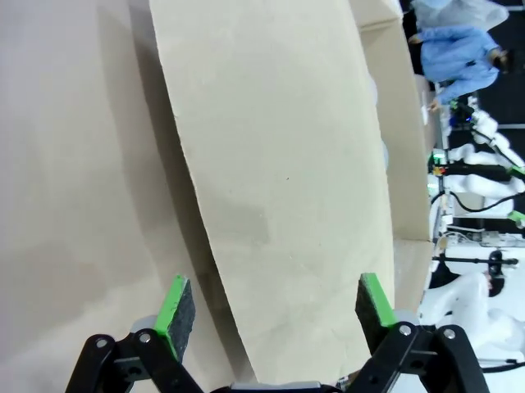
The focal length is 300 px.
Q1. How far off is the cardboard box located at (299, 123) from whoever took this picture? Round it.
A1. 0.17 metres.

